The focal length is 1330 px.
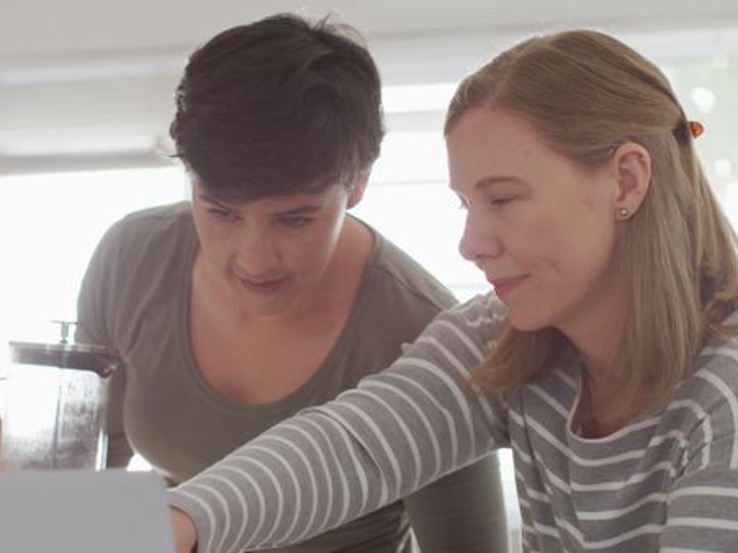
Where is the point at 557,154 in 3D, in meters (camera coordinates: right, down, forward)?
(0.15, -0.10, 1.06)

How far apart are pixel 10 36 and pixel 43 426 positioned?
7.59 ft

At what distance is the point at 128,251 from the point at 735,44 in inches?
77.4

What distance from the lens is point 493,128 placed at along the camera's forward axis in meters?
1.08

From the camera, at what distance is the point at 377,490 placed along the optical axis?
3.66ft

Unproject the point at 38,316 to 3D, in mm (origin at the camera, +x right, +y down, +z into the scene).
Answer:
(-822, 100, 3299)

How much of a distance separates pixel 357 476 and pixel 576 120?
0.34 metres

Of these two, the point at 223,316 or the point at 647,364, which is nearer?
the point at 647,364

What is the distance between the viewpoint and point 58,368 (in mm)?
1057

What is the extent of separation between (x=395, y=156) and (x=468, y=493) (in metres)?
1.91

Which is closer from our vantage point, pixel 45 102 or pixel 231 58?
pixel 231 58

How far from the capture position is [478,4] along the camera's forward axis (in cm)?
307

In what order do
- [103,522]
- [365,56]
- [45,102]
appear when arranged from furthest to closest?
[45,102], [365,56], [103,522]

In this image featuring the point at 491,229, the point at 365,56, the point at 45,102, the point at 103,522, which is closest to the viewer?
the point at 103,522

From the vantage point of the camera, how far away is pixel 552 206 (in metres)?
1.05

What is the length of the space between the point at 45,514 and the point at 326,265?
2.56 feet

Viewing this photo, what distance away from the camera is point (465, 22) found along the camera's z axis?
121 inches

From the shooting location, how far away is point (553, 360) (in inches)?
46.3

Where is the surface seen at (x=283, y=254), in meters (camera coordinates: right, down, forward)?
(-0.08, -0.02, 1.28)

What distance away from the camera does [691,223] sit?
1112mm

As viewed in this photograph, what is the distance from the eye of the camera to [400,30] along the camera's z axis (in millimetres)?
3084

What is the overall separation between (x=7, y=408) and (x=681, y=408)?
0.56m

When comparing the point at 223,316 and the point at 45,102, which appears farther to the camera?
the point at 45,102
